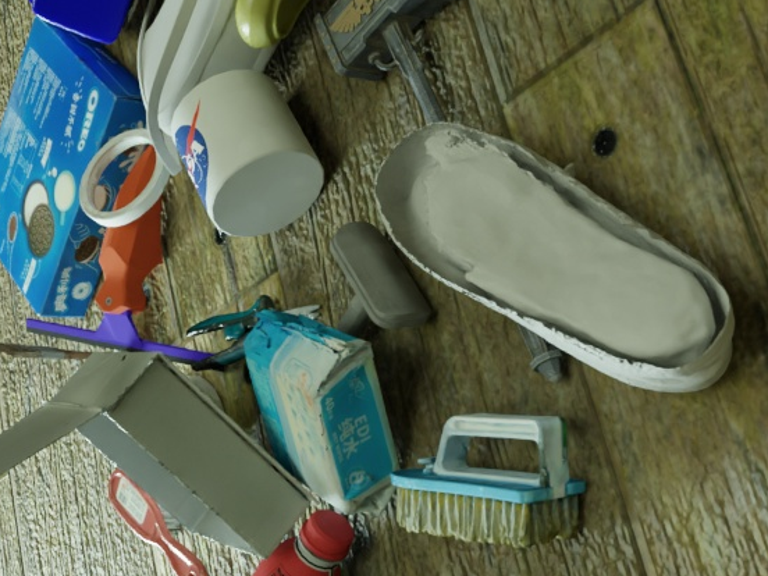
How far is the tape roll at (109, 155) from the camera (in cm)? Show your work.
Edge pixels: (154, 144), (84, 214)
Actual size across the line of sight ≈ 8.6 cm
Size in pixels = √((154 − 84)² + (214 − 144)²) = 99 px
Focal length ≈ 1280 px
Distance from the camera = focal length × actual size / size in pixels = 1280 × 8.6 / 99 = 111.2 cm
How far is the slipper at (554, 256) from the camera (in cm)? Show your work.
Edge pixels: (382, 161), (730, 362)
Actual size across the line of sight ≈ 23.0 cm
Size in pixels = √((730 − 382)² + (362 − 161)²) = 402 px
Distance from the camera = focal length × actual size / size in pixels = 1280 × 23.0 / 402 = 73.2 cm
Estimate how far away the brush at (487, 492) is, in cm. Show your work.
Edge pixels: (391, 482), (585, 482)
Actual size across the line of sight ≈ 12.0 cm
Size in pixels = 585 − 391 = 194 px
Distance from the camera = focal length × actual size / size in pixels = 1280 × 12.0 / 194 = 79.2 cm
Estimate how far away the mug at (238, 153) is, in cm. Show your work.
Edge pixels: (208, 78), (283, 227)
Actual size across the line of sight ≈ 12.9 cm
Size in pixels = √((283 − 208)² + (227 − 78)²) = 167 px
Distance from the camera = focal length × actual size / size in pixels = 1280 × 12.9 / 167 = 98.9 cm
